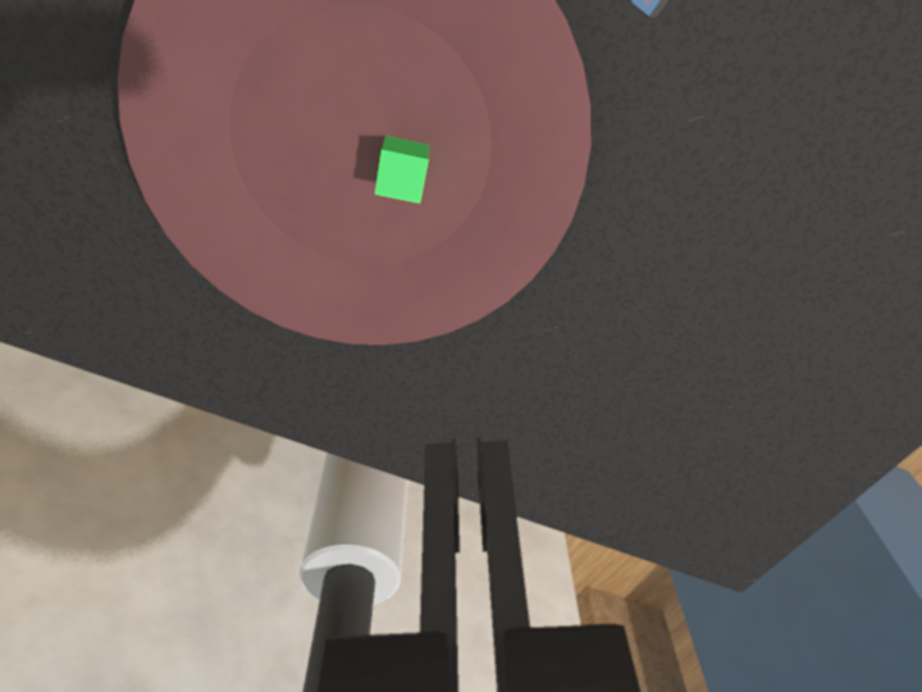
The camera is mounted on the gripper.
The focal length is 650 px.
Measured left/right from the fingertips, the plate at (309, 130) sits 8 centimetres left.
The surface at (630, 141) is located 31 centimetres from the end effector's fingertips.
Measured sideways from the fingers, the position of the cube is 3 centimetres left.
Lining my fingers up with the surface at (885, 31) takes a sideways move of 23 centimetres right.
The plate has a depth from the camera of 37 centimetres.
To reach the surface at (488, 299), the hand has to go right.
